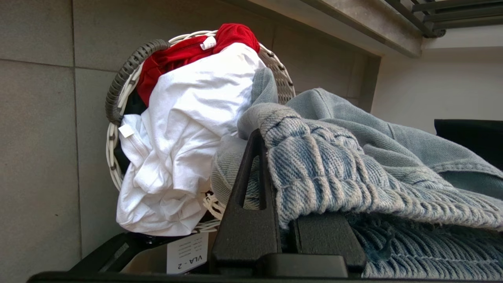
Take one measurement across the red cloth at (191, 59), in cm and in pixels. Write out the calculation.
Real size: about 18.6 cm
Edges: (136, 86), (251, 31)
Size in pixels = sqrt((251 - 136)^2 + (86 - 31)^2) = 127 px
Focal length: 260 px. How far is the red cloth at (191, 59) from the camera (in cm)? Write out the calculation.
Distance = focal length * real size / size in pixels = 260 * 18.6 / 127 = 38.1 cm
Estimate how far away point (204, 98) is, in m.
0.35
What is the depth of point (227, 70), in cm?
34.9
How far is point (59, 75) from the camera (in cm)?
55.5
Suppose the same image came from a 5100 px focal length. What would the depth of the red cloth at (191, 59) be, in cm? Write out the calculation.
Distance = focal length * real size / size in pixels = 5100 * 18.6 / 127 = 746.9 cm
